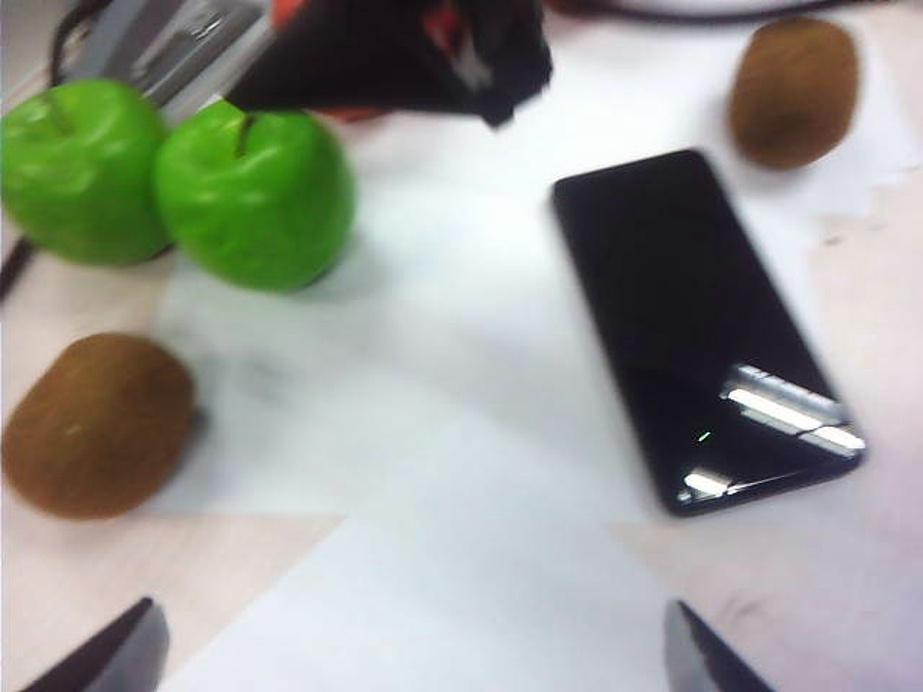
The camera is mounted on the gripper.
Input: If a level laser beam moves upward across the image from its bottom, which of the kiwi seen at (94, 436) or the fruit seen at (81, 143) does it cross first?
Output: The kiwi.
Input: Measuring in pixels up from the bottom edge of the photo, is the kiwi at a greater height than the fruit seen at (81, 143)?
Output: No.
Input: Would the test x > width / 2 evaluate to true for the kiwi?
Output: No.
